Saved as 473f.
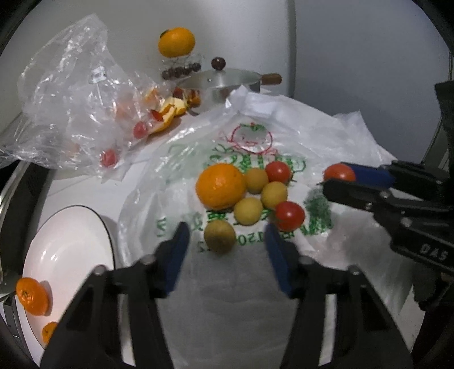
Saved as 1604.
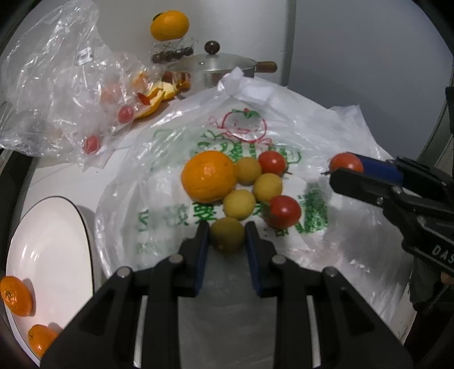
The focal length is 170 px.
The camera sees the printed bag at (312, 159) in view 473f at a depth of 193 millimeters.
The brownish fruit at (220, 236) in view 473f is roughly 26 millimeters across.
